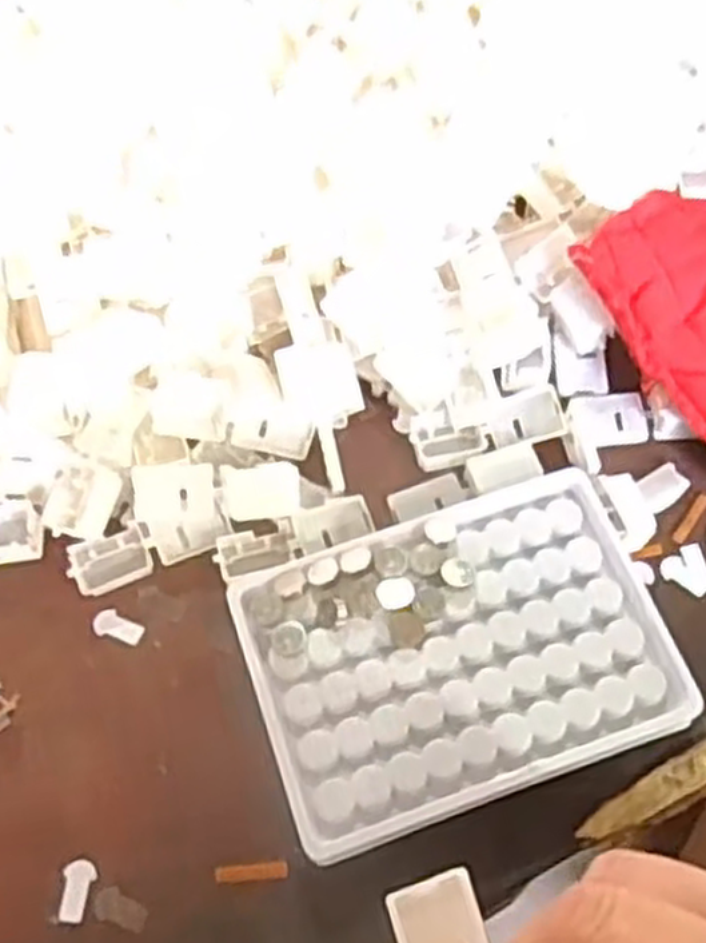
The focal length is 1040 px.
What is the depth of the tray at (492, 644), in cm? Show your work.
Edge pixels: (266, 734), (655, 602)
Real size ≈ 13.5 cm
Size in the image = √((655 - 266)² + (734 - 602)²) = 411 px
Distance = focal length × real size / size in the image = 1040 × 13.5 / 411 = 34.2 cm
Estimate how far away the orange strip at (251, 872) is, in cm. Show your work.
Edge pixels: (213, 876), (288, 870)
Real size ≈ 2.3 cm
Size in the image = √((288 - 213)² + (876 - 870)²) = 75 px
Distance = focal length × real size / size in the image = 1040 × 2.3 / 75 = 31.9 cm
